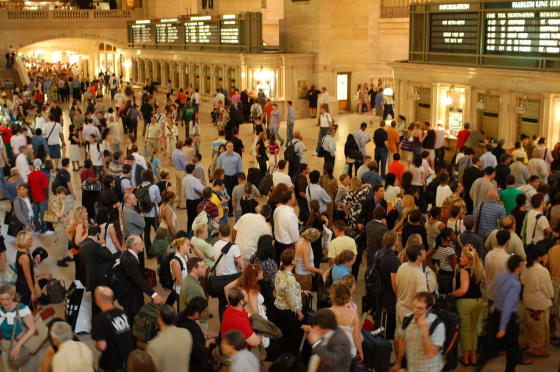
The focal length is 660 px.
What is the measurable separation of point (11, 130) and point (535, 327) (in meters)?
14.0

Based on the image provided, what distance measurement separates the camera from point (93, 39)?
143 feet

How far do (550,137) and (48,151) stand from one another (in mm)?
12175

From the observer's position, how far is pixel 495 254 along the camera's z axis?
7500 mm

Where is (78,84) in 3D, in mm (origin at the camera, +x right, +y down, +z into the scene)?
(-10535, -5275, 34500)

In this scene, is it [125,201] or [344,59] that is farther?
[344,59]

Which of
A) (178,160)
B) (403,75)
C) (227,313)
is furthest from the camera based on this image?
(403,75)

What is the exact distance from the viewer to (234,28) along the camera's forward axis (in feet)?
93.5

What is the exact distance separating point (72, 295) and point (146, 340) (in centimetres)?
212

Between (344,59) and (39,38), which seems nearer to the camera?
(344,59)

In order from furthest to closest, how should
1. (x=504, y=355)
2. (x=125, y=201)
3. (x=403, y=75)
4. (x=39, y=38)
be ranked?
(x=39, y=38) > (x=403, y=75) > (x=125, y=201) > (x=504, y=355)

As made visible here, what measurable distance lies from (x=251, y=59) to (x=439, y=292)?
21.2m

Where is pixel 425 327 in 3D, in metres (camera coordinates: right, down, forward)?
(1.28, 1.25, 5.83)

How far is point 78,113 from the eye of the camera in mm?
20438

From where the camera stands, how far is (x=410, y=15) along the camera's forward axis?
1802 centimetres

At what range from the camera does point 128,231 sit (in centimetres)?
943

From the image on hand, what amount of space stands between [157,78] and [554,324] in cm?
3274

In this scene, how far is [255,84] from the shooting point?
2770 centimetres

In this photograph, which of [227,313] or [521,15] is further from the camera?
[521,15]

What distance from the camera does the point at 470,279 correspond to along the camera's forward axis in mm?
7059

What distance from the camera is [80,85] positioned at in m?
36.0

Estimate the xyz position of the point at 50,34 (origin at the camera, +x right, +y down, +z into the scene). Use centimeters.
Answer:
(-1472, -972, 4238)

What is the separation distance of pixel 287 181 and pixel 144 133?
11.6 m
